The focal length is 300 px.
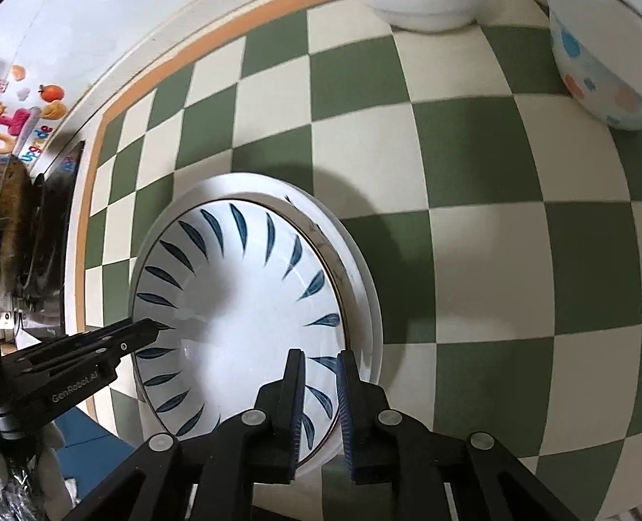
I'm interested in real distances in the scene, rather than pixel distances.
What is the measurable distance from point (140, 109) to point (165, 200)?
0.20 meters

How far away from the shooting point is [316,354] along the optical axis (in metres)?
0.18

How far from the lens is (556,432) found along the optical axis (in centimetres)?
12.3

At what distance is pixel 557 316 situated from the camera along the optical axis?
13.6 centimetres

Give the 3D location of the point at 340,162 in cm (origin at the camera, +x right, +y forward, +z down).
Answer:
(1.3, 20.3, -6.8)

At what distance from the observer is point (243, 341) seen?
8.25 inches

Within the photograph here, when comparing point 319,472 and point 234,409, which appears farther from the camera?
point 234,409

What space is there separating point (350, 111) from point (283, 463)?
21.7cm

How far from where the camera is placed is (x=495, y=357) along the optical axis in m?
0.15

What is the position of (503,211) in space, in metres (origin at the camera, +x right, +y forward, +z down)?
(0.109, 0.156, -0.031)

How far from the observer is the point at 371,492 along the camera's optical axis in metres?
0.17

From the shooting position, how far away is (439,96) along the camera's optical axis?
17.8 centimetres

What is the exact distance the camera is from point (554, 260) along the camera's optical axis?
5.53 inches

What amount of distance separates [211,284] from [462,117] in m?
0.22

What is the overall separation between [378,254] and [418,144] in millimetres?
78

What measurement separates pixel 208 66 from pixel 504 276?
14.18 inches

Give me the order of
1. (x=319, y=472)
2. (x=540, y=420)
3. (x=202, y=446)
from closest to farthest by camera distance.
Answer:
(x=202, y=446)
(x=540, y=420)
(x=319, y=472)

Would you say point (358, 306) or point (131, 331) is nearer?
point (358, 306)

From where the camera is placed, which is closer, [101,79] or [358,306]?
[358,306]

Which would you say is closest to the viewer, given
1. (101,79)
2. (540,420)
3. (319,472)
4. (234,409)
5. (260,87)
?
(540,420)

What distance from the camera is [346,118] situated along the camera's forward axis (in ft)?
0.67

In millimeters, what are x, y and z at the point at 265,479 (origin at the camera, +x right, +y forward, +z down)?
(-14, 62, 56)

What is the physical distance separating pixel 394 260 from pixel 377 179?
0.05 m
